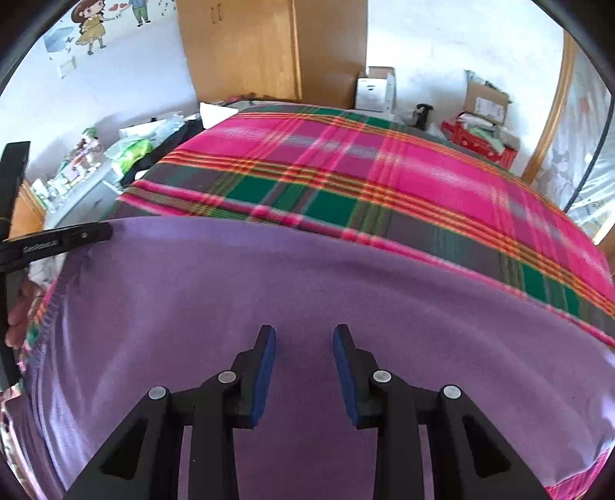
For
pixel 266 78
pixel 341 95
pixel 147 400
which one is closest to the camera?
pixel 147 400

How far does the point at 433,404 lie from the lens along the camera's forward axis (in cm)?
6.4

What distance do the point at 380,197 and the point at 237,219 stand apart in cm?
12.1

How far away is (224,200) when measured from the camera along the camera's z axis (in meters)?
0.20

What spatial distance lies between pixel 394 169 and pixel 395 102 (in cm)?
109.4

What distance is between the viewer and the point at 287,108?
0.32 meters

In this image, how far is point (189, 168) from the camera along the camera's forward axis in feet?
0.77

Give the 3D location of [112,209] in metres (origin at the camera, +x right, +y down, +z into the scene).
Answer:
(-0.236, -0.073, 0.210)

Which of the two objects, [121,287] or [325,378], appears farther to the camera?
[121,287]

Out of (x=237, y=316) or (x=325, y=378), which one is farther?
(x=237, y=316)

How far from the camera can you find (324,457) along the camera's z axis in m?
0.09

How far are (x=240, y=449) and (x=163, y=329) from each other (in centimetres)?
8.7

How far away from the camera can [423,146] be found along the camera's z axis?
24.4 cm

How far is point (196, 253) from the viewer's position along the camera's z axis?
16.0 centimetres

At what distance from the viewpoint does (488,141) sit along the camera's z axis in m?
0.57

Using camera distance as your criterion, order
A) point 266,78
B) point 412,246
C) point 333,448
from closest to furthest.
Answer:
point 333,448 → point 412,246 → point 266,78

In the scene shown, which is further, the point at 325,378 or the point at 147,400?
the point at 325,378

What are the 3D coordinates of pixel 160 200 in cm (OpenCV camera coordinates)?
(-15.2, -7.2, 20.7)

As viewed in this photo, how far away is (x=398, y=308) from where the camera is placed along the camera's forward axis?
0.423ft

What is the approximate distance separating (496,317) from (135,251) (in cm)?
28.2

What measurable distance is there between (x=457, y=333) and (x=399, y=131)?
277mm

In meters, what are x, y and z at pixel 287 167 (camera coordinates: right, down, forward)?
(-0.018, -0.102, 0.219)

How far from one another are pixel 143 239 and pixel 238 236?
0.10 metres
